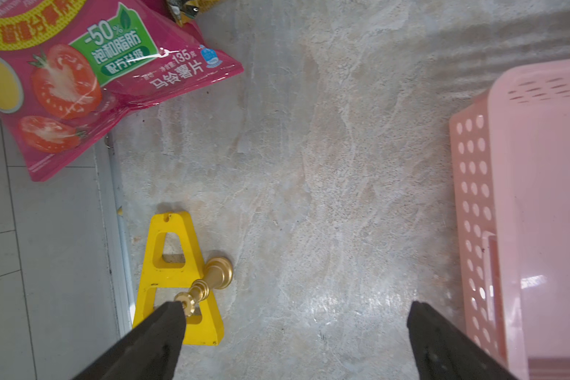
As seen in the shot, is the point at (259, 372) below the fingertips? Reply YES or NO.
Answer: YES.
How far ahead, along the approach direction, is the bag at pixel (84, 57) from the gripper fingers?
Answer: 14.1 centimeters more.
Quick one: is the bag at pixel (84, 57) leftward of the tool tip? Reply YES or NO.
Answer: YES
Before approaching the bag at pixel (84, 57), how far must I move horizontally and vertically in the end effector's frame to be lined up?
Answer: Shift 16.3 centimeters to the left and 7.5 centimeters up.
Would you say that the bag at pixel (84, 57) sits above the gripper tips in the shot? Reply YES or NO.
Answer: YES.
